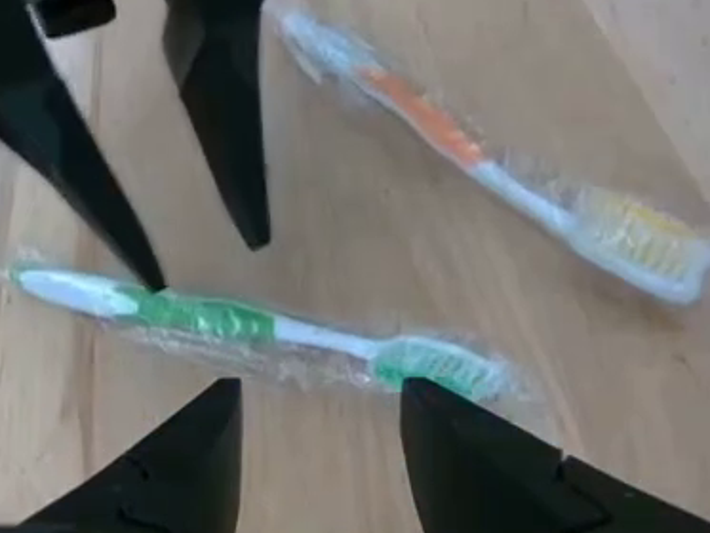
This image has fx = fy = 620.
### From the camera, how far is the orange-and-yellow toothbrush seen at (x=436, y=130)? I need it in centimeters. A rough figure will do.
About 20 cm

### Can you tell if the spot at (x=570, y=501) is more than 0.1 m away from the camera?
No

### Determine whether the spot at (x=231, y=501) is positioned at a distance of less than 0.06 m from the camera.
No

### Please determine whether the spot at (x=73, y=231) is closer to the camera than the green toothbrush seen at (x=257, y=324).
No

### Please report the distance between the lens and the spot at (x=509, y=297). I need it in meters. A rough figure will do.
About 0.17 m

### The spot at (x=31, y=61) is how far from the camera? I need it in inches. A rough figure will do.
About 5 in

